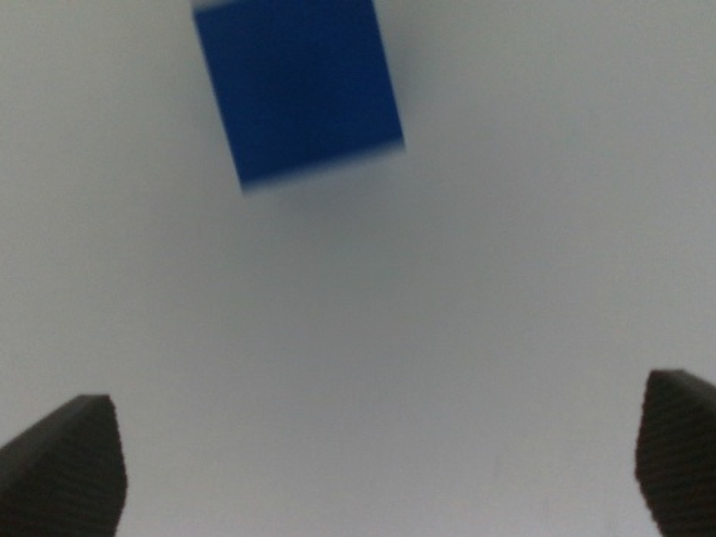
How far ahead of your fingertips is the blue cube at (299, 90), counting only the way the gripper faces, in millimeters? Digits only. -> 94
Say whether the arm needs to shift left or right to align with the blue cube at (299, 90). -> left
